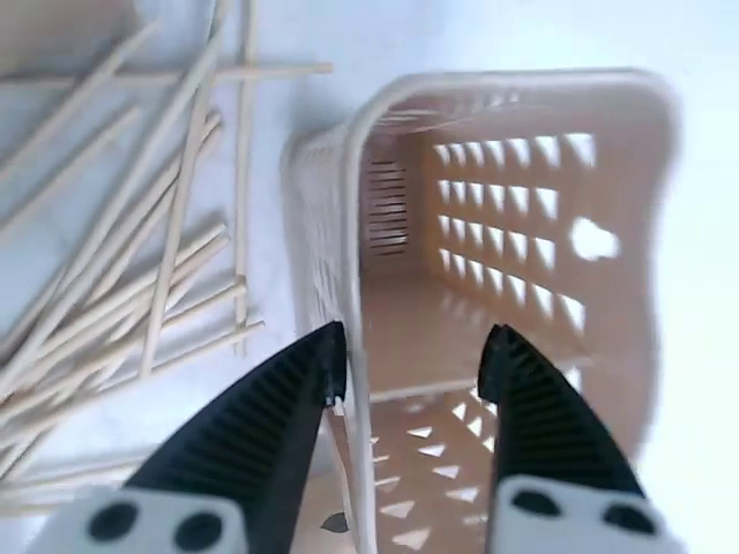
Camera-to-point at x=59, y=441 range (millimeters)?
=> 249 mm
Straight-line distance, the point at x=283, y=117 to the point at x=612, y=487 (millimeters)?
=> 211 mm
distance the point at x=553, y=394 and the point at x=82, y=417
Measure in millimeters.
=> 232 mm
